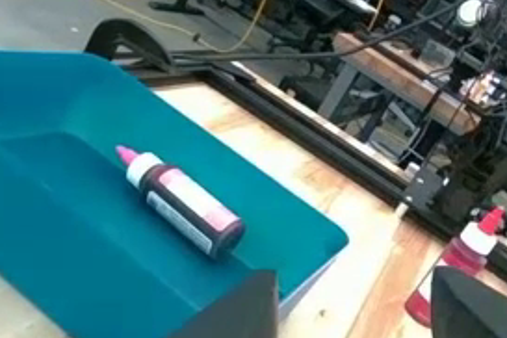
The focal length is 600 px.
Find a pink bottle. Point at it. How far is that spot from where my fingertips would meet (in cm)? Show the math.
Where the fingertips would meet: at (360, 300), depth ≈ 11.0 cm
Pink bottle: at (179, 201), depth ≈ 43.3 cm
Forward = object depth - fingertip depth = 43.3 - 11.0 = 32.3 cm
Right of the fingertips ≈ -10.0 cm
Down from the fingertips ≈ -1.4 cm
Total distance = √(forward² + right² + down²) = √(32.3² + (-10.0)² + (-1.4)²) = 33.8 cm
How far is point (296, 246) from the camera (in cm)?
44.7
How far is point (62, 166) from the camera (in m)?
0.44
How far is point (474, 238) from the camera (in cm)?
51.8
